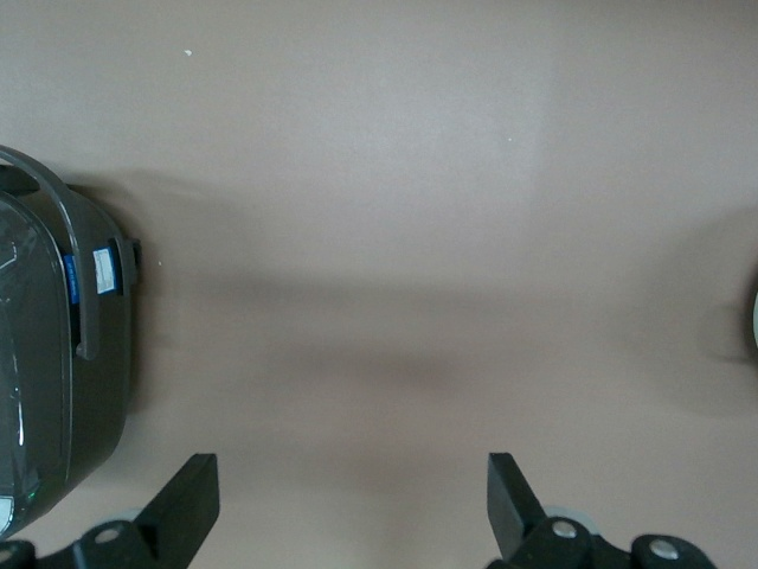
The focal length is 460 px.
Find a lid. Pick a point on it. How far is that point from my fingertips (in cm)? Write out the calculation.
Where the fingertips would meet: pixel (353, 463), depth ~ 16.4 cm
Lid: pixel (36, 343), depth ~ 41.4 cm
Ahead = object depth - fingertip depth = 41.4 - 16.4 = 25.0 cm
Right of the fingertips ~ -30.6 cm
Down from the fingertips ~ -1.3 cm
Straight-line distance = sqrt(ahead**2 + right**2 + down**2) = sqrt(25.0**2 + (-30.6)**2 + (-1.3)**2) = 39.5 cm
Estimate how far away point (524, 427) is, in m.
0.578
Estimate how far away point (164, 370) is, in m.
0.585
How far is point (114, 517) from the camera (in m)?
0.627
